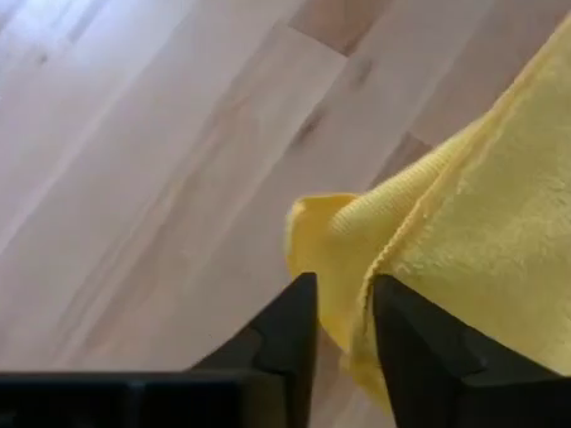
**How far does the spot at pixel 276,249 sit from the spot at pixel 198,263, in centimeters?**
Roughly 3.7 cm

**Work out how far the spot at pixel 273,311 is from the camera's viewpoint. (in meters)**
Roughly 0.080 m

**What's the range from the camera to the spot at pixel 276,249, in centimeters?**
Roughly 18.9 cm

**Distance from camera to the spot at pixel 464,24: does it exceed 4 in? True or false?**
True

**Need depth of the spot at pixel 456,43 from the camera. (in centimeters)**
Roughly 19.6 cm

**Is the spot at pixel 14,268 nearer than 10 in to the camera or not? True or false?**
True

